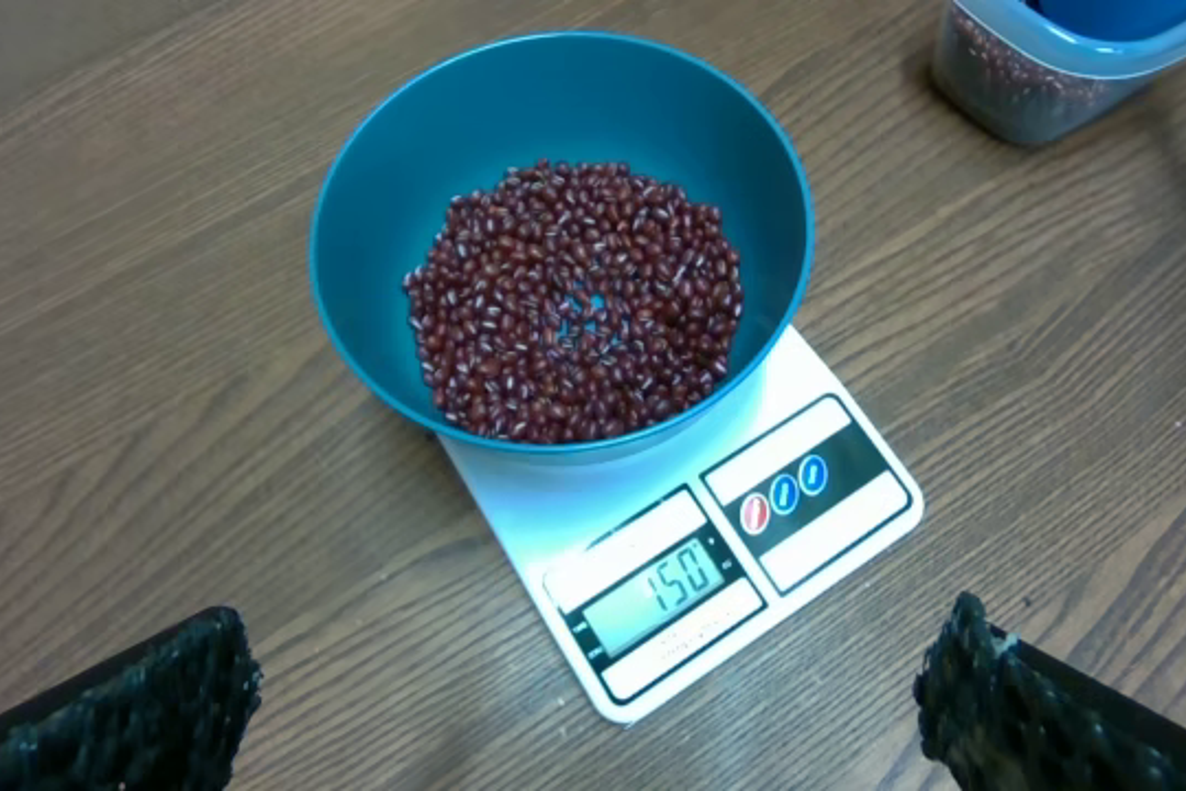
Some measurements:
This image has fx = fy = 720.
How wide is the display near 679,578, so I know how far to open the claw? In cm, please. The display near 679,578 has a width of 2.0 centimeters.
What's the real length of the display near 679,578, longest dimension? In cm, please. At its longest, the display near 679,578 measures roughly 5.2 centimeters.
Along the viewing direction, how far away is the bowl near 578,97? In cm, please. The estimated depth of the bowl near 578,97 from the camera is 28.7 centimeters.
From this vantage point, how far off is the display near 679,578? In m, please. Measured from the camera, the display near 679,578 is 0.272 meters away.
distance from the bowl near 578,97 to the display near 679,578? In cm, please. The distance from the bowl near 578,97 to the display near 679,578 is 19.5 centimeters.
